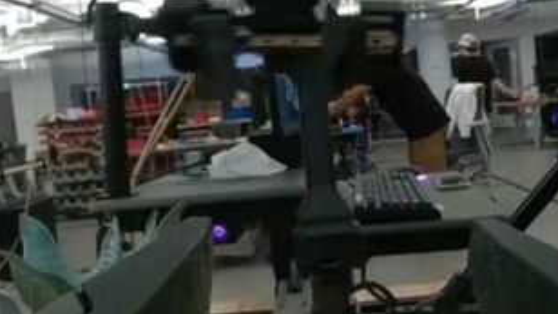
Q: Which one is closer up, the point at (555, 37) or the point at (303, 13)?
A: the point at (303, 13)
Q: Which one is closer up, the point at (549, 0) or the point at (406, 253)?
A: the point at (406, 253)
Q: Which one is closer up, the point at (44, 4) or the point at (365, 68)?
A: the point at (365, 68)
